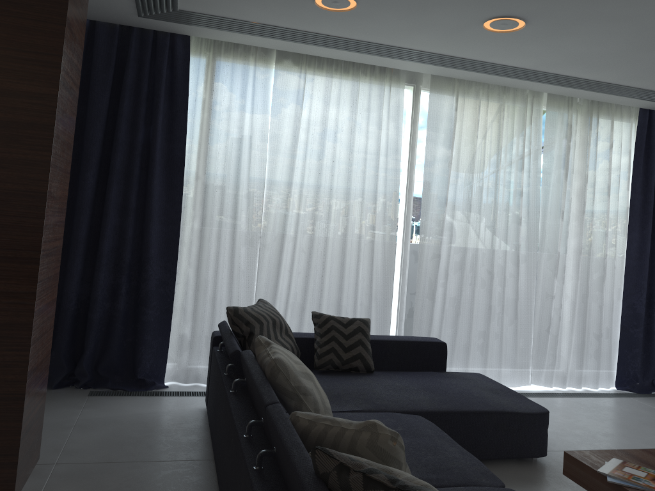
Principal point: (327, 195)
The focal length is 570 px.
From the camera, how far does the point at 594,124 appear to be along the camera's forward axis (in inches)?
200

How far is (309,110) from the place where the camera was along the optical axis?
14.6ft

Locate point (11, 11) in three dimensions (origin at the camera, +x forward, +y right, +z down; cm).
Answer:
(238, -133, -77)

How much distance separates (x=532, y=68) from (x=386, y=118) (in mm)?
1171

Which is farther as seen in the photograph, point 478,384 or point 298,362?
point 478,384

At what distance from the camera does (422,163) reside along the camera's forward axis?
4.87 m

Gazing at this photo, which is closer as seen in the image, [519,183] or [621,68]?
[621,68]

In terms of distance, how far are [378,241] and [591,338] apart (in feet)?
7.10

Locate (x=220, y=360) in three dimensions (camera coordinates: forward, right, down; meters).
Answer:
(3.17, -0.60, 0.93)

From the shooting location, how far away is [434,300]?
15.0 feet

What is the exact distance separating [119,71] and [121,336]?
1.90 m

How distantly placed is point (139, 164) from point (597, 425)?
12.3 ft

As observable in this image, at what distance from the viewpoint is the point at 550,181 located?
493 cm

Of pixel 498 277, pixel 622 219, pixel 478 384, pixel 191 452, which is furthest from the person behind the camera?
pixel 622 219

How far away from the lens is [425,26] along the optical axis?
3.57 metres

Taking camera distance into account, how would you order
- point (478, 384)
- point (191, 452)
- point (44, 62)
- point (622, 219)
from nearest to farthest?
point (44, 62) → point (191, 452) → point (478, 384) → point (622, 219)

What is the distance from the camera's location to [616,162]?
5.13 m

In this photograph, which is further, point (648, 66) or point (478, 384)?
point (648, 66)

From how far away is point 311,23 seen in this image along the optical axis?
3682 millimetres

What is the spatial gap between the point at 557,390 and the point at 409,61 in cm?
307

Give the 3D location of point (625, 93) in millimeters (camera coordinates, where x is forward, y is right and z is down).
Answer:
(4693, 2479, -848)

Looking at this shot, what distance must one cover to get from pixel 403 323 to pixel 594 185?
84.0 inches

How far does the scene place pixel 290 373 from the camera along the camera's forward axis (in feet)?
7.50
